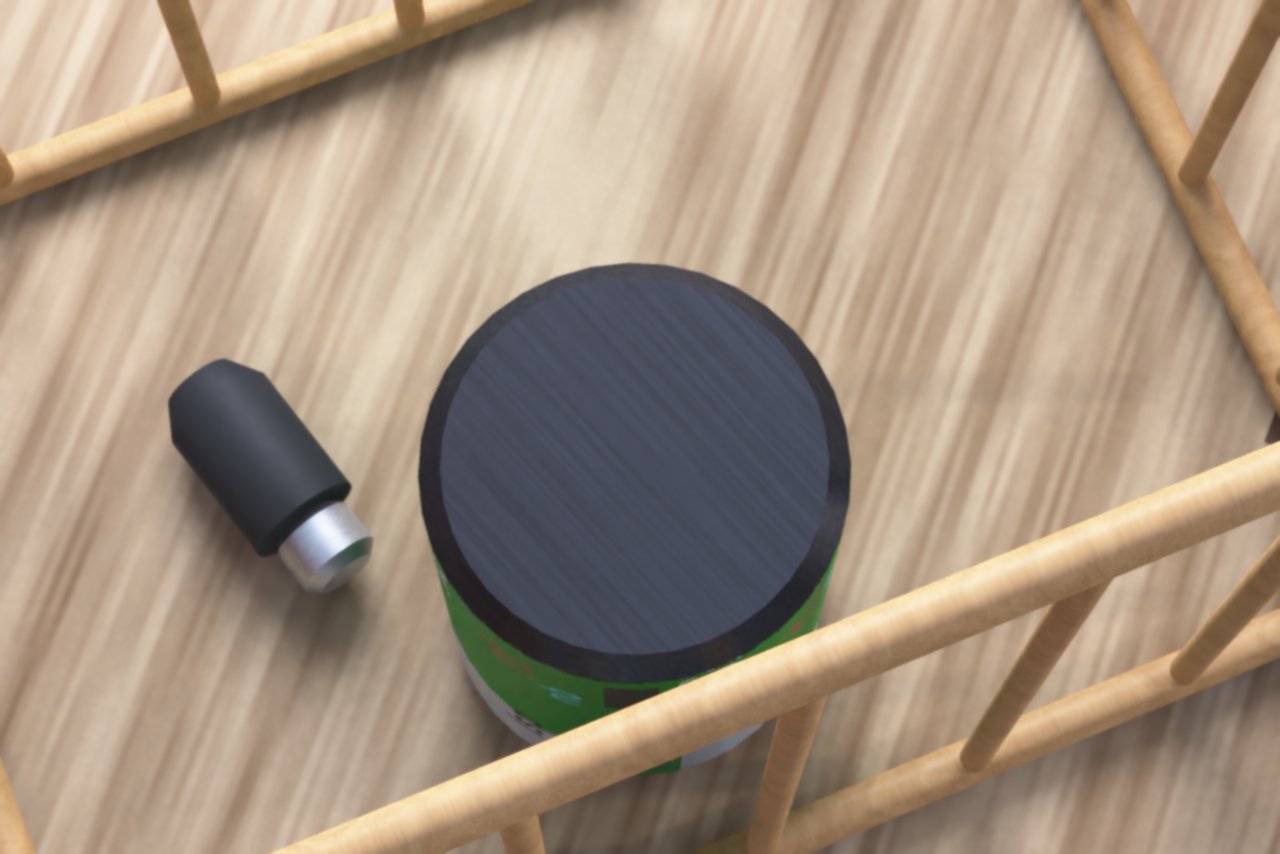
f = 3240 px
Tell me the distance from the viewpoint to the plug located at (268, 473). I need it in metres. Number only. 0.639
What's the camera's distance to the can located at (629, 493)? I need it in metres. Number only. 0.549
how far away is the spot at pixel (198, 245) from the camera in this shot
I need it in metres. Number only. 0.675
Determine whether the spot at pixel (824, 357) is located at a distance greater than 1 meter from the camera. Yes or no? no
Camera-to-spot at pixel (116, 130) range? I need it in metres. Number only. 0.671
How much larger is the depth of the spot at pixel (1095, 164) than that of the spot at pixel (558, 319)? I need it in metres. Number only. 0.124
